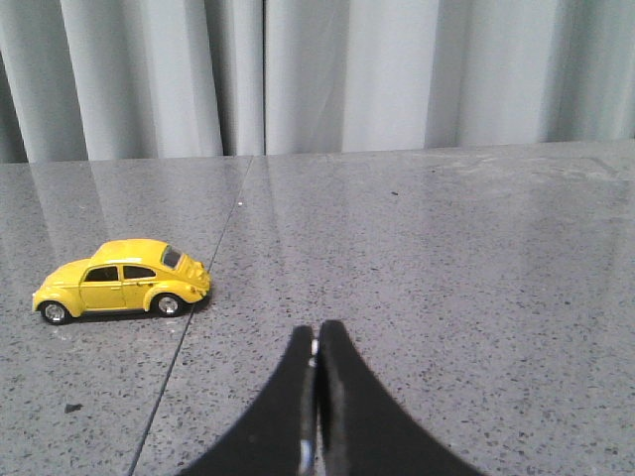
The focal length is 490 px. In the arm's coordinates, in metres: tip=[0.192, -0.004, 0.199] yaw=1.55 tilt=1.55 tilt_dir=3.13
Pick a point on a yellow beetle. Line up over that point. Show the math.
Yellow beetle: at (140, 273)
Spot straight below the gripper: below the image
Gap right in the image ≈ -0.118 m
Gap up in the image ≈ 0.173 m
Image right, in the arm's axes = (cos(yaw), sin(yaw)) = (cos(1.55), sin(1.55)) = (0.021, 1.000)
Image up, in the arm's axes = (-sin(yaw), cos(yaw)) = (-1.000, 0.021)
Move = gap right × image right + gap up × image up = -0.118 × (0.021, 1.000) + 0.173 × (-1.000, 0.021) = (-0.175, -0.114) m
Target = tip + move = (0.192, -0.004) + (-0.175, -0.114) = (0.017, -0.118) m
Distance to move = √((-0.175)² + (-0.114)²) = 0.209 m
Lined up before moving (within 0.02 m)? 0.209 ≥ 0.02, so no
